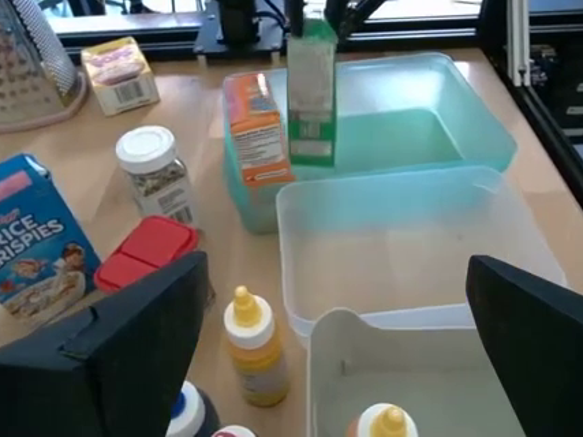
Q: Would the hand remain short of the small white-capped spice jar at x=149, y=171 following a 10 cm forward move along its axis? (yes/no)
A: Yes.
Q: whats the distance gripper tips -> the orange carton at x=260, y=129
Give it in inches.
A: About 9.4 in.
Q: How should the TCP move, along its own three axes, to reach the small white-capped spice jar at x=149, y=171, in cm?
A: 12.3 cm to the left; 4.3 cm down; 23.0 cm forward.
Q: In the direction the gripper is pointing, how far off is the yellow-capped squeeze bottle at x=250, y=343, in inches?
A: About 4.2 in.
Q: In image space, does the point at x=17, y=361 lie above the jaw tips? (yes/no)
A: No.
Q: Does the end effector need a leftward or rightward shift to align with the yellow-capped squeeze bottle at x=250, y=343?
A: Left.
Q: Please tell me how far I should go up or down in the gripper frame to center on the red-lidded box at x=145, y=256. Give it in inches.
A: 3.4 in down.
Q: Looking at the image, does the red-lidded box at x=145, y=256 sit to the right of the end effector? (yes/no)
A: No.
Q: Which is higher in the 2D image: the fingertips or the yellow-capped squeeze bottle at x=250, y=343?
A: The fingertips.
